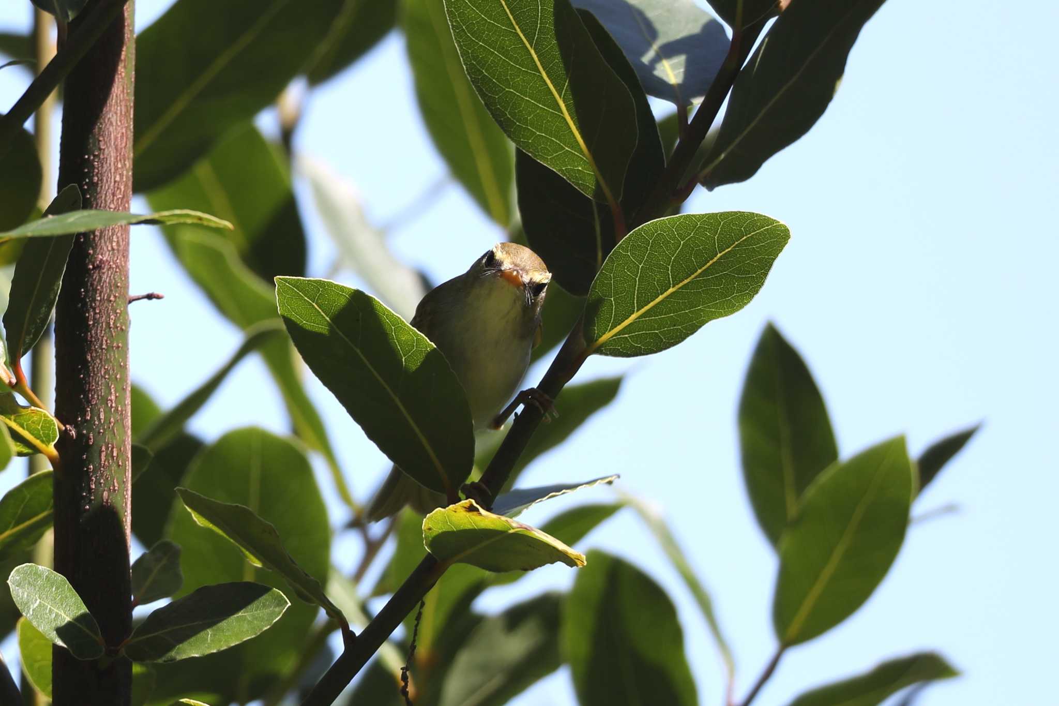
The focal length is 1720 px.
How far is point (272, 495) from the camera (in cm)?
59.4
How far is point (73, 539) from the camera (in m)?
0.431
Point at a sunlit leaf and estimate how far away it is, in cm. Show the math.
Pixel: (383, 377)
Endpoints: (292, 278), (468, 472)
Apparent size = √((468 − 292)² + (472 − 278)²) = 262 px
Actual size ≈ 7.0 cm
Depth = focal length × actual size ÷ apparent size = 1720 × 7.0 ÷ 262 = 46.0 cm
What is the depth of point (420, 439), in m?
0.468
